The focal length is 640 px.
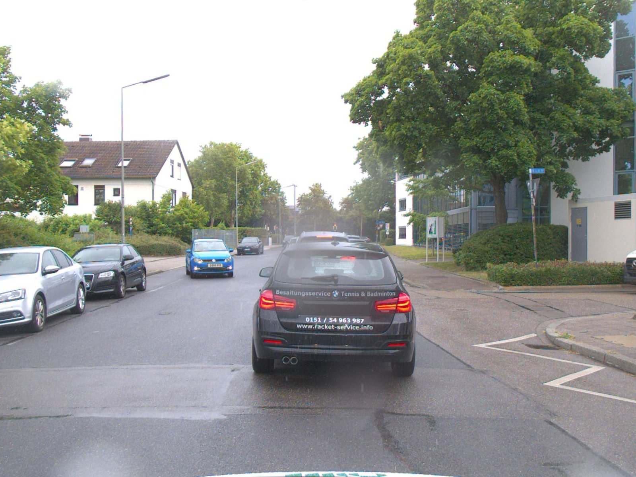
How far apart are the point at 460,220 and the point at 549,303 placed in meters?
30.5

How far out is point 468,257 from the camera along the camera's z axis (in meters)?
26.7

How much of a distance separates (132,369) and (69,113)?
76.2ft

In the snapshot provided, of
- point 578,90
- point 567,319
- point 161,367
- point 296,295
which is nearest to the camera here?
point 296,295

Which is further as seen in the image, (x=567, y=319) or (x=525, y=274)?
(x=525, y=274)

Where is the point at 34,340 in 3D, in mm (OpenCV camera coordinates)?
(-4437, 1518, 9954)

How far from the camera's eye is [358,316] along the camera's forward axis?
6.33 m

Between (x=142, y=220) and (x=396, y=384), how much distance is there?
47.5m

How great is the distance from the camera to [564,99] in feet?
89.0

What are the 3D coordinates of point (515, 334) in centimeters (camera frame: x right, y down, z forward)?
(337, 157, 1108)

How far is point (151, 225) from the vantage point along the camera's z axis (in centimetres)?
5205

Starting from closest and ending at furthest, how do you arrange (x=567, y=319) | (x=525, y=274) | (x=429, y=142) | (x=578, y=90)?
(x=567, y=319) → (x=525, y=274) → (x=578, y=90) → (x=429, y=142)

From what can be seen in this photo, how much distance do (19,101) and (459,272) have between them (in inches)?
757

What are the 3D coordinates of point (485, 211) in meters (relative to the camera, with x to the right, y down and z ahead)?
(10.83, -1.69, 41.90)

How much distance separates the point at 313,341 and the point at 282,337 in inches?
11.7

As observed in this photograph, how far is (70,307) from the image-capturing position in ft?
40.9

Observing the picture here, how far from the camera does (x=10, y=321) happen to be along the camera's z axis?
1022 centimetres

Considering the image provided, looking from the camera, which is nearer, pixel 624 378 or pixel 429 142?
pixel 624 378

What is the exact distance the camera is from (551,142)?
25.5 m

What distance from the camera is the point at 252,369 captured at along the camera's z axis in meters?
6.12

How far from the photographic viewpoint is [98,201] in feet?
192

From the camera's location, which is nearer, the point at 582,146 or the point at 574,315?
the point at 574,315

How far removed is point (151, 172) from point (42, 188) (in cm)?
2922
